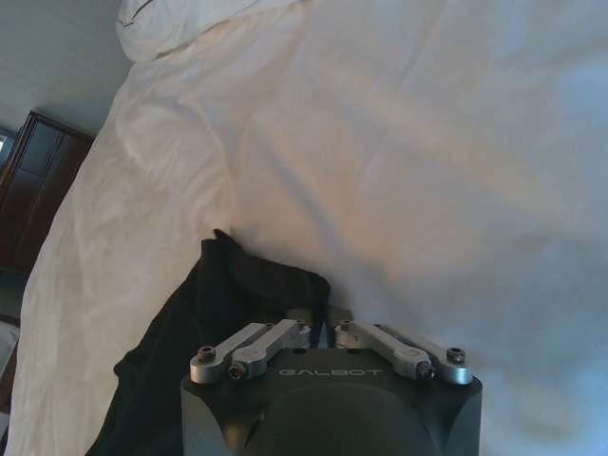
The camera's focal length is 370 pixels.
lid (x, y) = Not in the image
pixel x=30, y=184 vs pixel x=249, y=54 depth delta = 199.5 cm
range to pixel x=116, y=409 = 40.6 cm
